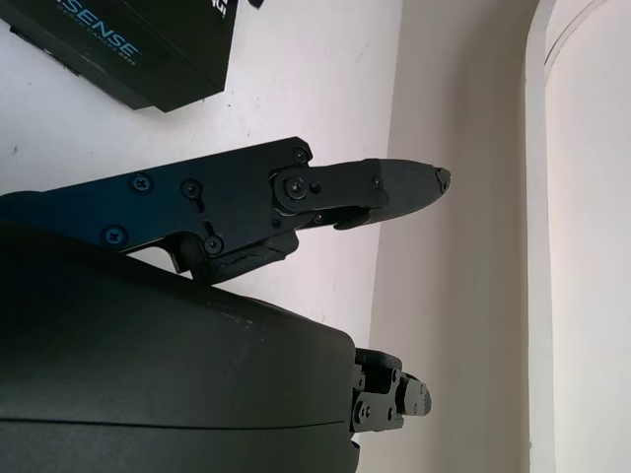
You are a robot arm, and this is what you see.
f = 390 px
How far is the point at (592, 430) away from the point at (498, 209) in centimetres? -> 26.4 centimeters
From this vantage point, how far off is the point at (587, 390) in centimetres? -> 42.6 centimeters
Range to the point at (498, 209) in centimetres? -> 49.1 centimeters
